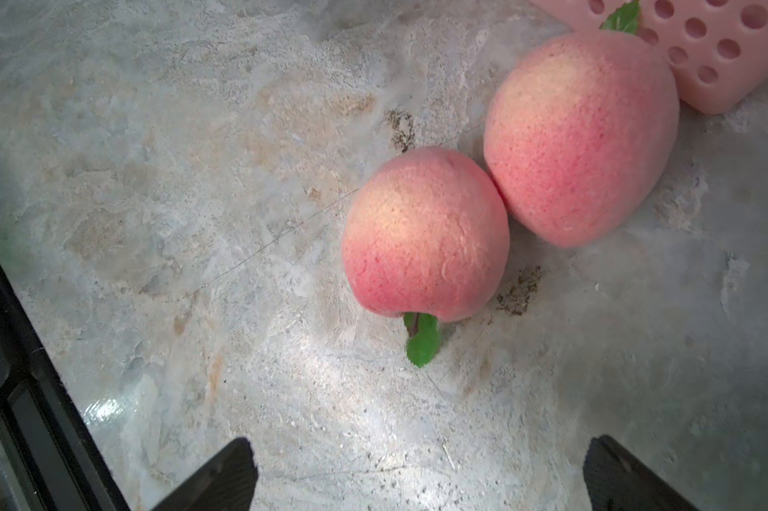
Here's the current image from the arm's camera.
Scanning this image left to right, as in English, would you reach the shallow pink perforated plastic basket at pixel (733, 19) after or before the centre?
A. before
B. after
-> B
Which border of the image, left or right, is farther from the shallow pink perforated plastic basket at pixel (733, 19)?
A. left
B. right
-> A
